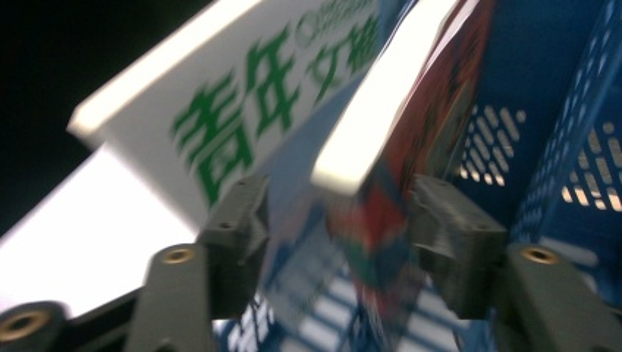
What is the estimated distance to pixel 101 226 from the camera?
0.460m

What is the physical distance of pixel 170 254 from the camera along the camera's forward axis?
0.068m

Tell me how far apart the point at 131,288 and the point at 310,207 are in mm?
280

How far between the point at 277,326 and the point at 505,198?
0.246 metres

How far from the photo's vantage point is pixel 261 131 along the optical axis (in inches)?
6.83

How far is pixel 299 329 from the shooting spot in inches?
11.93

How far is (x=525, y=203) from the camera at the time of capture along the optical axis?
237mm

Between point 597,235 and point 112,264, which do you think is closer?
point 597,235

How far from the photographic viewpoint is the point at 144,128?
0.122 metres

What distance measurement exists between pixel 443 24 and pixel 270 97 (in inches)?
3.50

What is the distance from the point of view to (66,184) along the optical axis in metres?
0.546

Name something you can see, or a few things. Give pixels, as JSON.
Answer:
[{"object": "colourful-covered book", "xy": [411, 138]}]

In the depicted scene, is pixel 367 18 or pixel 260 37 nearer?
pixel 260 37

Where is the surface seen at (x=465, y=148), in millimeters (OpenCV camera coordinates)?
(137, -24, 280)

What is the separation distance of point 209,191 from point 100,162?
51.8 centimetres

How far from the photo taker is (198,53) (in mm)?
130

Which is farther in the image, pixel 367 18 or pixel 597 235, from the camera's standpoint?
pixel 597 235

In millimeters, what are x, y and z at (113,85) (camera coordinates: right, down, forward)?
(-74, -34, 120)
